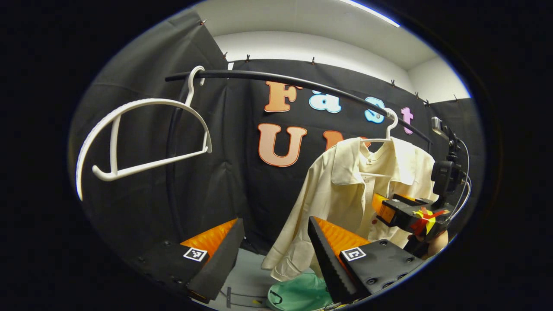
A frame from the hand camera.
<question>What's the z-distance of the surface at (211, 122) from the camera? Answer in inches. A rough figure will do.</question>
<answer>approx. 29 inches</answer>
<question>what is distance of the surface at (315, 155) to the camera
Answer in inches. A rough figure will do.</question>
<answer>approx. 34 inches</answer>
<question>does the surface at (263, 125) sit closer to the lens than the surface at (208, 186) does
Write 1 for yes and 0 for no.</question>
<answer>0</answer>
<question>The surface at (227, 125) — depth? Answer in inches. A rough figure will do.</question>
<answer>approx. 35 inches</answer>
